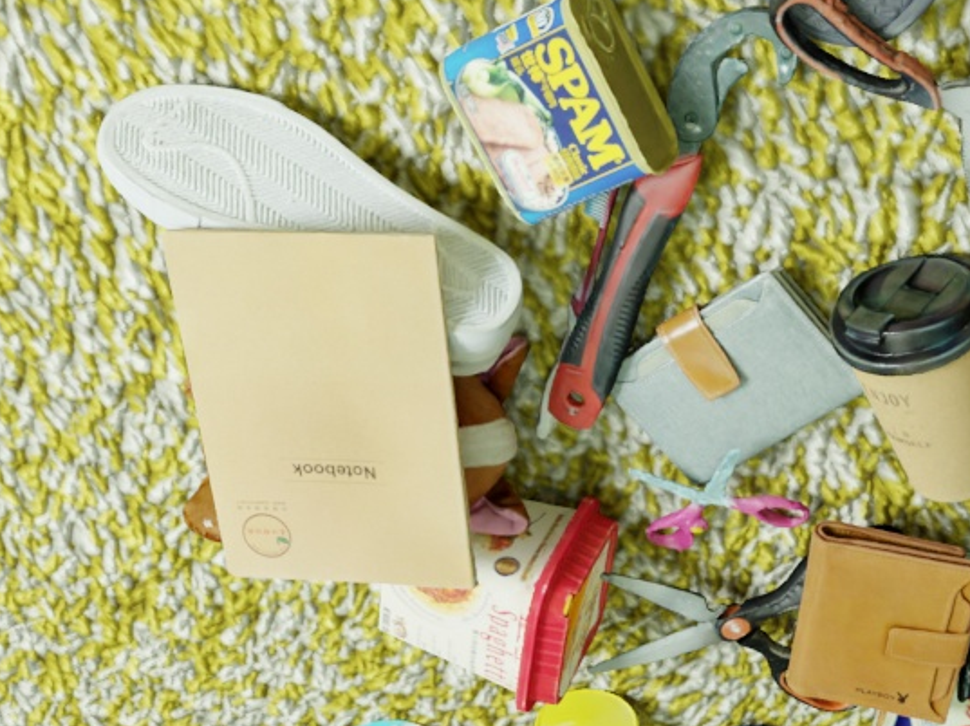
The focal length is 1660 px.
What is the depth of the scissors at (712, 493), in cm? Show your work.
Edge pixels: (645, 534), (803, 502)
Real size parallel to the image plane ~ 9.8 cm
Apparent size = sqrt((803 - 645)**2 + (534 - 502)**2) = 161 px
Depth = focal length * real size / apparent size = 1660 * 9.8 / 161 = 101.0 cm
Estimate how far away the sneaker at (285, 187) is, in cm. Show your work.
Edge pixels: (108, 109), (521, 316)
Real size parallel to the image plane ~ 25.3 cm
Apparent size = sqrt((521 - 108)**2 + (316 - 109)**2) = 462 px
Depth = focal length * real size / apparent size = 1660 * 25.3 / 462 = 90.9 cm
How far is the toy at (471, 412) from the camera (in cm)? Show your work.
Edge pixels: (184, 517), (524, 504)
Real size parallel to the image plane ~ 19.9 cm
Apparent size = sqrt((524 - 184)**2 + (517 - 504)**2) = 340 px
Depth = focal length * real size / apparent size = 1660 * 19.9 / 340 = 97.2 cm
